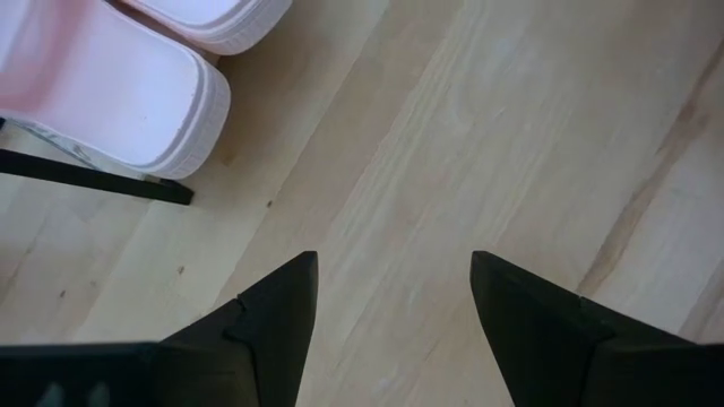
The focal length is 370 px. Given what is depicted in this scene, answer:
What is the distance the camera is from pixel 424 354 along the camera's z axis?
21.3cm

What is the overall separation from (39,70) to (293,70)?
6.42 inches

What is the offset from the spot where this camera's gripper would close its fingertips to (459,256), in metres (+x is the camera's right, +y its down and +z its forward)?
(0.046, 0.010, 0.108)

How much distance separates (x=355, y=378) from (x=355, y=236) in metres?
0.086

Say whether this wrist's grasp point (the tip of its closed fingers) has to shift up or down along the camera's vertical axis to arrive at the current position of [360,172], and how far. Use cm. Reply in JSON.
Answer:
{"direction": "up", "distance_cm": 4.2}

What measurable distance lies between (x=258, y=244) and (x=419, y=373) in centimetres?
13.4

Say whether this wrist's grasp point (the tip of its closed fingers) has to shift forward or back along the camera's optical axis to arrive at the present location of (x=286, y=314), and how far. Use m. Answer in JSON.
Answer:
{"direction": "back", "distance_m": 0.034}

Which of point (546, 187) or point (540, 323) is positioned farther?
point (546, 187)

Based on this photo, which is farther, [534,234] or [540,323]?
[534,234]

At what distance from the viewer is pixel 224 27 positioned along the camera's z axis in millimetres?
197

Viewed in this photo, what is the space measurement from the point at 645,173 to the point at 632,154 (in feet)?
0.040

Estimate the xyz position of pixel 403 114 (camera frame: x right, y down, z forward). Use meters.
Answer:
(0.025, -0.061, 0.242)

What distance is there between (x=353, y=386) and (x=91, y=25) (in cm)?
28.4

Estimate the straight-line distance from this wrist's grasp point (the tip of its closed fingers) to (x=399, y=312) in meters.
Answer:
0.121

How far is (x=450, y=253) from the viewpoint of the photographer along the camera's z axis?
0.718 ft

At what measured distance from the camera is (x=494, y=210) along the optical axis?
0.216m

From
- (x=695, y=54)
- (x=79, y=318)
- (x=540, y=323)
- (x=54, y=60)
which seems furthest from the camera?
(x=79, y=318)

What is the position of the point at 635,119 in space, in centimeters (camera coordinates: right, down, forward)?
(15.2, -4.9, 20.3)

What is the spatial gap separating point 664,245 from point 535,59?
0.420ft

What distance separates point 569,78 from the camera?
0.217 metres

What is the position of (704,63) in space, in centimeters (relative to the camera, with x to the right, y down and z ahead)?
(18.6, -7.8, 19.9)

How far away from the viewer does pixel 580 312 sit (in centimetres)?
6.8

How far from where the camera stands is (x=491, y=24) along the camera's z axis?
23.6 cm

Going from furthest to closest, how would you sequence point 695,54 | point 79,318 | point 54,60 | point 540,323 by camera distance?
point 79,318 → point 54,60 → point 695,54 → point 540,323

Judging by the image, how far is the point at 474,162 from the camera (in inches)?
8.84

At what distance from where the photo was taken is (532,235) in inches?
8.20

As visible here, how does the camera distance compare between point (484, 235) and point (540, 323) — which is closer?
point (540, 323)
